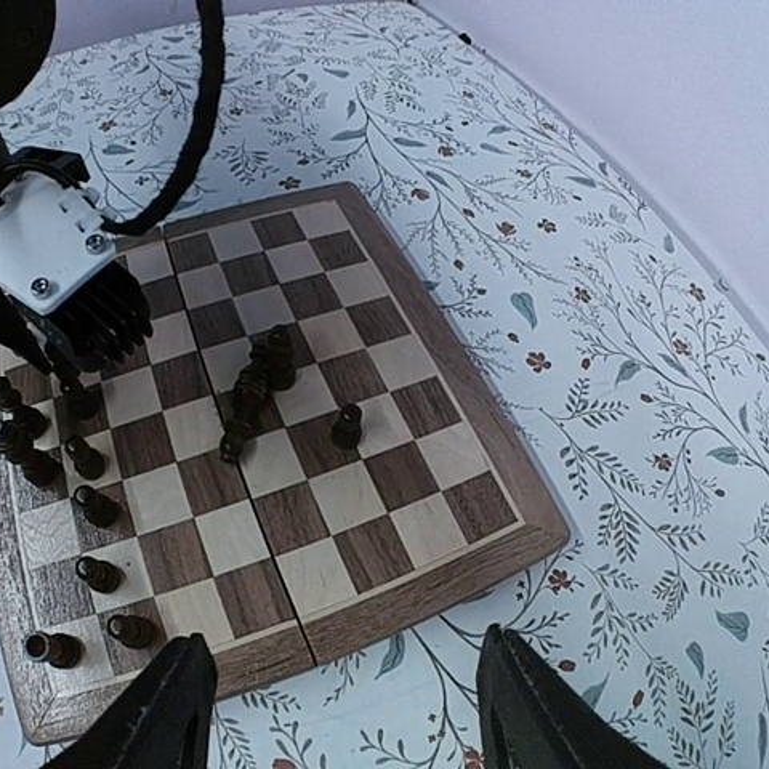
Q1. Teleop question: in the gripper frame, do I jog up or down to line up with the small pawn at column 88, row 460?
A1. It's down in the gripper's frame.

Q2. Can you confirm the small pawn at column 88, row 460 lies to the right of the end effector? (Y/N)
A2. N

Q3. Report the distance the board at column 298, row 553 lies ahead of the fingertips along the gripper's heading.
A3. 12.4 centimetres or so.

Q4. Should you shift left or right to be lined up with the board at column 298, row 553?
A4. Left, as far as I can tell.

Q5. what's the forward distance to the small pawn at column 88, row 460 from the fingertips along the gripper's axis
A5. The small pawn at column 88, row 460: 14.4 centimetres.

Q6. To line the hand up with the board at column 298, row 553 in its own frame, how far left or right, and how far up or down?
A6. Go 1.8 centimetres to the left and 8.9 centimetres down.

